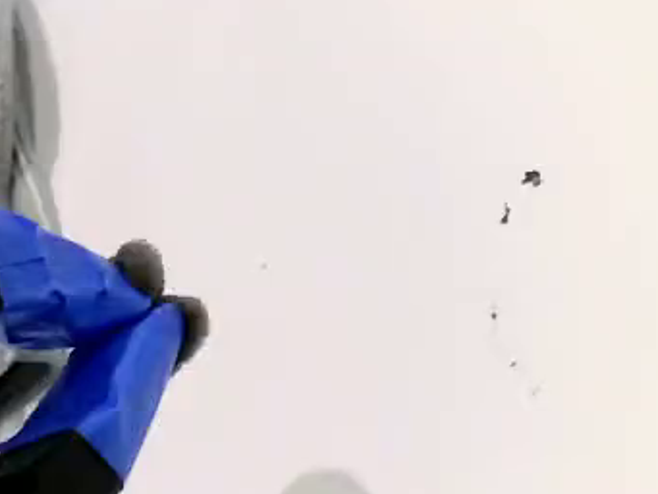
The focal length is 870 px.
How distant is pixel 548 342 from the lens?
17.3 cm

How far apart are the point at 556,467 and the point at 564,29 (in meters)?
0.10

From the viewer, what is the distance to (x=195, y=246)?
23.1 centimetres

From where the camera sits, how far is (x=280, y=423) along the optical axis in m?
0.20

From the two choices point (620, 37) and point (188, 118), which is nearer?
point (620, 37)

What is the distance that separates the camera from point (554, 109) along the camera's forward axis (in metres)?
0.20

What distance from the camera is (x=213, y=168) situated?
9.61 inches

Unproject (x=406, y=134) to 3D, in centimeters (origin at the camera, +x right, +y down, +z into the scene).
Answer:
(1.9, -2.7, 21.4)

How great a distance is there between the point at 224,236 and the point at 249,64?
2.32 inches

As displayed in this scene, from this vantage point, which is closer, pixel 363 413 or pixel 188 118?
pixel 363 413

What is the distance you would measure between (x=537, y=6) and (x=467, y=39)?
17 mm

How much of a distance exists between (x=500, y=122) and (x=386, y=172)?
29 millimetres

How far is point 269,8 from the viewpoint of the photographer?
0.26 metres

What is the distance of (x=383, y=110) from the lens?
0.22 meters

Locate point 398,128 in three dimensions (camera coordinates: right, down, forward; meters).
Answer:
(0.017, -0.029, 0.216)

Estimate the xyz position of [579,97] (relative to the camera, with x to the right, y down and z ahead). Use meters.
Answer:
(0.053, -0.032, 0.193)

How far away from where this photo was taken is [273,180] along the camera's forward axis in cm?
23.0

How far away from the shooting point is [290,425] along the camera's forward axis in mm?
195

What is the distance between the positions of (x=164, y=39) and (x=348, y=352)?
14.2 cm

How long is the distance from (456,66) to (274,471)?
0.343 feet
